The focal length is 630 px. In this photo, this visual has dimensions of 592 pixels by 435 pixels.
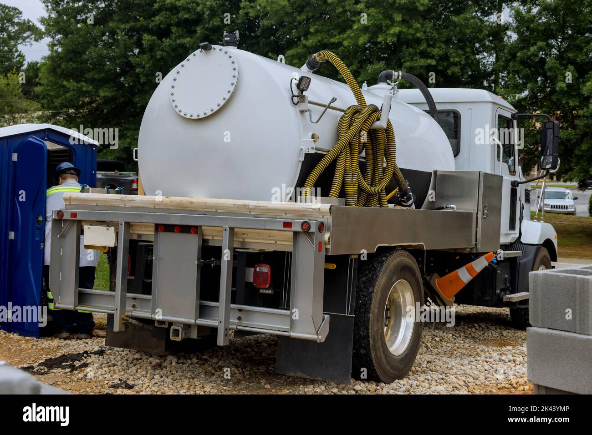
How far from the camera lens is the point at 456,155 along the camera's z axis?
7691mm

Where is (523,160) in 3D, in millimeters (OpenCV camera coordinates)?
(6821, -1717, 18812)

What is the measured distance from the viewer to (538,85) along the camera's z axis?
18016mm

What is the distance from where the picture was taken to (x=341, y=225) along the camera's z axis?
4258mm

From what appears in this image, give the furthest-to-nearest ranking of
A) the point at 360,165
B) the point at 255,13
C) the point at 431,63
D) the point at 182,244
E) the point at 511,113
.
1. the point at 255,13
2. the point at 431,63
3. the point at 511,113
4. the point at 360,165
5. the point at 182,244

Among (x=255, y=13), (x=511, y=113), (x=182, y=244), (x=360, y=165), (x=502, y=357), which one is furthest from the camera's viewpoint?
(x=255, y=13)

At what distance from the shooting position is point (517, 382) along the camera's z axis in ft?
17.9

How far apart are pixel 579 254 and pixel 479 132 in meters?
12.5

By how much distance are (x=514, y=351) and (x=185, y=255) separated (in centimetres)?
409

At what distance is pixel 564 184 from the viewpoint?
59.8 meters

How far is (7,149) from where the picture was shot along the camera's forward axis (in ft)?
23.1

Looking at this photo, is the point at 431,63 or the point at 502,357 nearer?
the point at 502,357

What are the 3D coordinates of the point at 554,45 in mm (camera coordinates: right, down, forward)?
(7469, -4960, 18062)

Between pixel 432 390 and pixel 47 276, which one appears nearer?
pixel 432 390

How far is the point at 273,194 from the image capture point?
4.83 m

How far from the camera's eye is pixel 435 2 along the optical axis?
1712cm

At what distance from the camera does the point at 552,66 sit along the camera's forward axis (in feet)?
56.2

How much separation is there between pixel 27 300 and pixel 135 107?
15.4m

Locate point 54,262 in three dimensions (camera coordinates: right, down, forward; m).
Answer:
(-1.94, 0.36, 5.02)

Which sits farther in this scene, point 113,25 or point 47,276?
point 113,25

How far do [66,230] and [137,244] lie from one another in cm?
57

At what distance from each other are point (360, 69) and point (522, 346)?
11.4m

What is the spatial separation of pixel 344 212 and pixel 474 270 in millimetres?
3143
